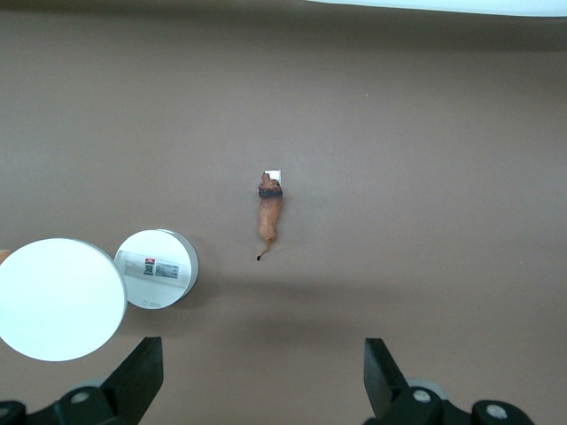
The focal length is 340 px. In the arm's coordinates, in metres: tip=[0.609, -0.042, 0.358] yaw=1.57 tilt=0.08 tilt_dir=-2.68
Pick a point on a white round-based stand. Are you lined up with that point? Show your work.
White round-based stand: at (64, 303)
Spot straight below the gripper: (288, 252)
Gap right in the picture ≈ -0.207 m
Gap up in the picture ≈ -0.018 m
Picture right, in the arm's axes = (cos(yaw), sin(yaw)) = (cos(1.57), sin(1.57)) = (0.001, 1.000)
Picture up, in the arm's axes = (-sin(yaw), cos(yaw)) = (-1.000, 0.001)
Move = gap right × picture right + gap up × picture up = -0.207 × (0.001, 1.000) + (-0.018) × (-1.000, 0.001) = (0.018, -0.207) m
New position = tip + move = (0.609, -0.042) + (0.018, -0.207) = (0.627, -0.249) m
Length of the move = √(0.018² + (-0.207)²) = 0.208 m
Lined up (within 0.02 m)? 0.208 ≥ 0.02, so no
